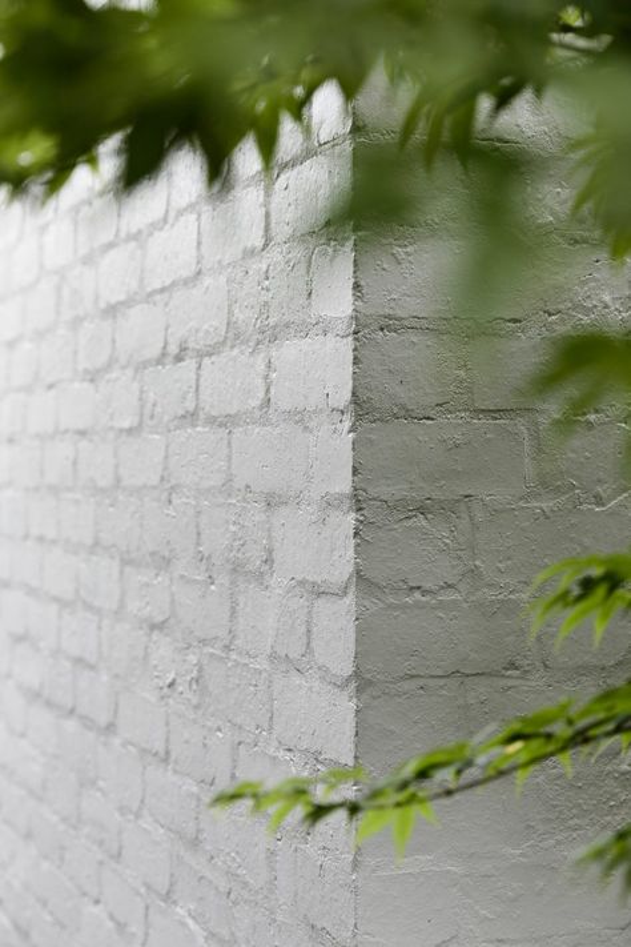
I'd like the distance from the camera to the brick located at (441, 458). 2.42 m
